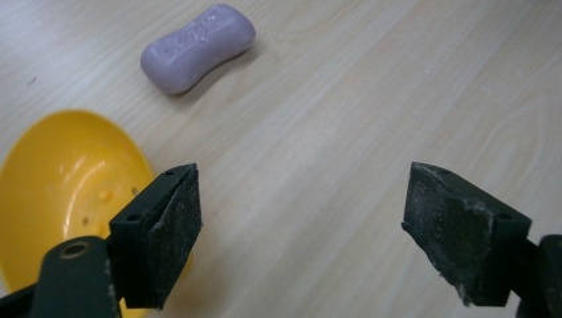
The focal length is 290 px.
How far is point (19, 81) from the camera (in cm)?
25.1
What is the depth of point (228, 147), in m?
0.211
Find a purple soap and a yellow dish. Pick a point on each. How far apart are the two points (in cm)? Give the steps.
Purple soap: at (198, 47), depth ≈ 21.8 cm
Yellow dish: at (60, 192), depth ≈ 16.6 cm
Gap in the image plane ≈ 12.3 cm
Depth gap = 21.8 − 16.6 = 5.2 cm
Straight-line distance = √(gap in the image plane² + depth gap²) = √(12.3² + 5.2²) = 13.4 cm
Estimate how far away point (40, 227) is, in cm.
15.3
